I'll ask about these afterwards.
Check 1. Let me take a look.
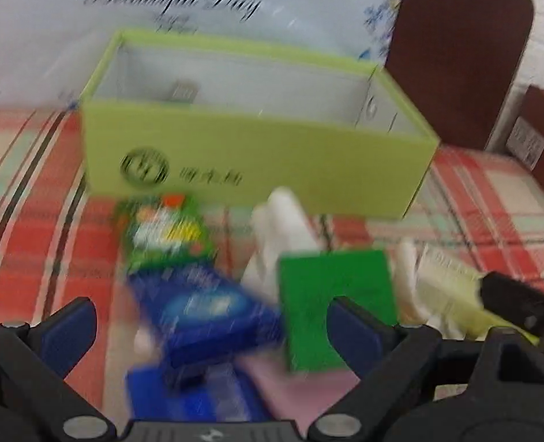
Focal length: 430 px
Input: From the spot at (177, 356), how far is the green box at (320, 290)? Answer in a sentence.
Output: The green box at (320, 290) lies at a distance from the spot at (177, 356) of about 79 millimetres.
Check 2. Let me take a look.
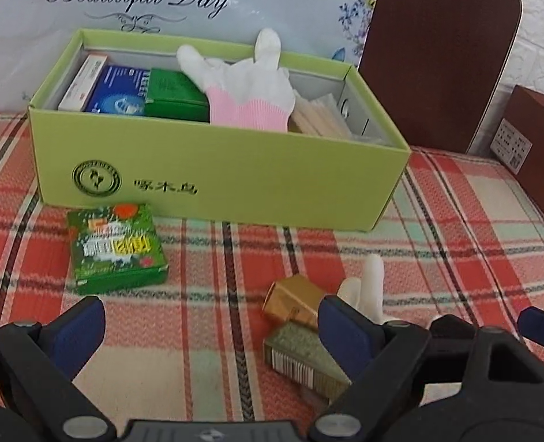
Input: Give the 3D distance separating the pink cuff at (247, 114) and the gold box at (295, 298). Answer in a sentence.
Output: The straight-line distance between the pink cuff at (247, 114) and the gold box at (295, 298) is 144 millimetres.
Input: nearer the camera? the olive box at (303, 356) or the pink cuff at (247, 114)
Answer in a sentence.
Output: In this photo, of the olive box at (303, 356) and the pink cuff at (247, 114), the one closer to the camera is the olive box.
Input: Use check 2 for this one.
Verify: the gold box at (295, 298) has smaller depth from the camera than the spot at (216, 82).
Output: Yep.
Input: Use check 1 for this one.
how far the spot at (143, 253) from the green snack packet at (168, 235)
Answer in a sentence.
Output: The real-world distance between the spot at (143, 253) and the green snack packet at (168, 235) is approximately 23 millimetres.
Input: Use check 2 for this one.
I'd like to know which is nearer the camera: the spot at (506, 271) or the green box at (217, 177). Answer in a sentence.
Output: Between the green box at (217, 177) and the spot at (506, 271), the nearer to the camera turns out to be the green box at (217, 177).
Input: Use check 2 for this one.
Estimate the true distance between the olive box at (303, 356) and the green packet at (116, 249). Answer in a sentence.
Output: Measured in 3D, the distance from the olive box at (303, 356) to the green packet at (116, 249) is 136 millimetres.
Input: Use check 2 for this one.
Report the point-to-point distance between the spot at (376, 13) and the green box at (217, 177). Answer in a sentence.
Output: The actual distance between the spot at (376, 13) and the green box at (217, 177) is close to 262 millimetres.
